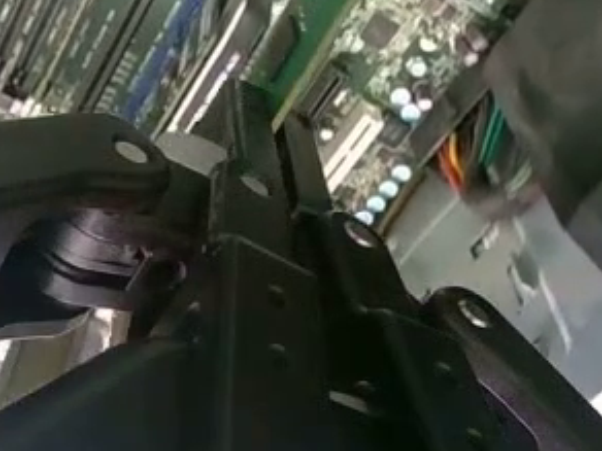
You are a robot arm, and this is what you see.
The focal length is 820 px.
Is point 128,384 more distant from the camera than 4 centimeters? Write 1 for yes and 0 for no.
Answer: 1
Is point 56,13 more distant from the camera than 54 centimeters? Write 1 for yes and 0 for no.
Answer: 0
Is point 512,283 more distant from the camera than 10 centimeters? Write 1 for yes and 0 for no.
Answer: 1
Is point 29,293 more distant from the camera than 30 centimeters? Write 1 for yes and 0 for no.
Answer: 0
Is point 223,334 more distant from the camera than 6 centimeters? Write 1 for yes and 0 for no.
Answer: 1
Is point 551,291 more distant from the camera than 10 centimeters? Write 1 for yes and 0 for no.
Answer: 1
Depth to point 353,262, please. Tell me briefly.
Answer: Depth: 12.9 centimeters.
how far apart point 128,384 and point 223,334
Tell me briefly.
Answer: 1.1 centimeters
